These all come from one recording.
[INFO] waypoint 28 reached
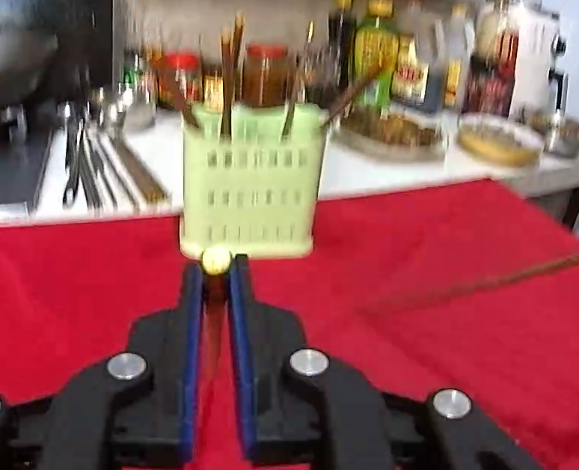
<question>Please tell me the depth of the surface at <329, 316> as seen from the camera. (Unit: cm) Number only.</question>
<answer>41.2</answer>
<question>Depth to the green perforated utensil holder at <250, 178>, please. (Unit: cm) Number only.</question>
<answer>43.1</answer>
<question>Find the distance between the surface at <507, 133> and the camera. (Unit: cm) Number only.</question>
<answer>82.2</answer>
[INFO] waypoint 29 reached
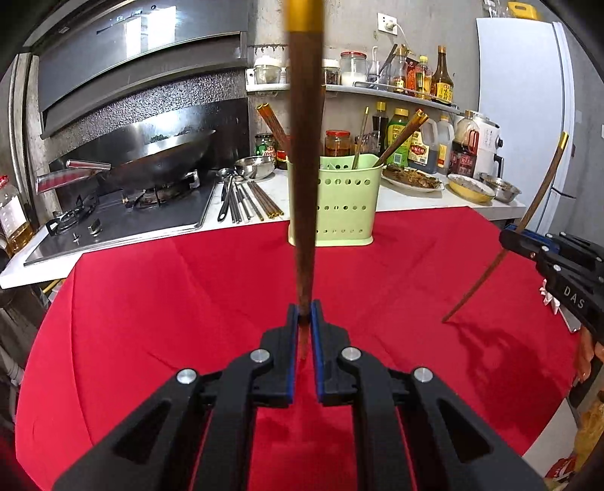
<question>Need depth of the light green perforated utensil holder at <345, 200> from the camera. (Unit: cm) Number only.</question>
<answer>32.7</answer>
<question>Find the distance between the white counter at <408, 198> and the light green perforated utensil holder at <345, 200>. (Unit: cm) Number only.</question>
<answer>31.8</answer>
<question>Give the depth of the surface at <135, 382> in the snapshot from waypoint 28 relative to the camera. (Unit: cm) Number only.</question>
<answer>7.6</answer>
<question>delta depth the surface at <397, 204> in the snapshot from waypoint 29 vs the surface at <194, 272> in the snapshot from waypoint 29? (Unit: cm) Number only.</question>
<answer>20.3</answer>
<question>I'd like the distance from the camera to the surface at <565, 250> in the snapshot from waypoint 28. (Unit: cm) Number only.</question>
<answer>54.3</answer>
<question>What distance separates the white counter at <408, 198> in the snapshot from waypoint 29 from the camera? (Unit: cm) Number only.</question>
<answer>55.2</answer>
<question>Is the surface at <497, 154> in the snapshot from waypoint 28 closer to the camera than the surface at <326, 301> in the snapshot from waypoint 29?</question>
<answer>no</answer>
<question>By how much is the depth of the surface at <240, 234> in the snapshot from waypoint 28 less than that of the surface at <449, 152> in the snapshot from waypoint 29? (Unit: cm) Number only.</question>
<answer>25.8</answer>
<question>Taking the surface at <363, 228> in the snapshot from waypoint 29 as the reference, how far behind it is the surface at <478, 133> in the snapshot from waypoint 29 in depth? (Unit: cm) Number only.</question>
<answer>22.6</answer>
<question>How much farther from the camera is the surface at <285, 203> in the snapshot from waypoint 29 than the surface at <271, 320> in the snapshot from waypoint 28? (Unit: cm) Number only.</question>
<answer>41.6</answer>
